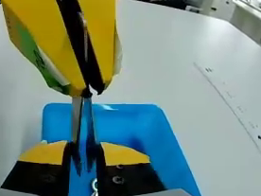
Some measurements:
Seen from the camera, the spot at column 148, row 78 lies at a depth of 35 centimetres.
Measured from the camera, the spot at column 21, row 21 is 6 centimetres away.
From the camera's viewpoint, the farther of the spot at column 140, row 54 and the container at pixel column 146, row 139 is the spot at column 140, row 54.
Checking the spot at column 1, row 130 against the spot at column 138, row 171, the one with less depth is the spot at column 138, row 171.
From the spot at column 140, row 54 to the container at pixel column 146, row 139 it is 22 centimetres.
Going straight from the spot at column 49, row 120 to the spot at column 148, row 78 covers 21 centimetres.
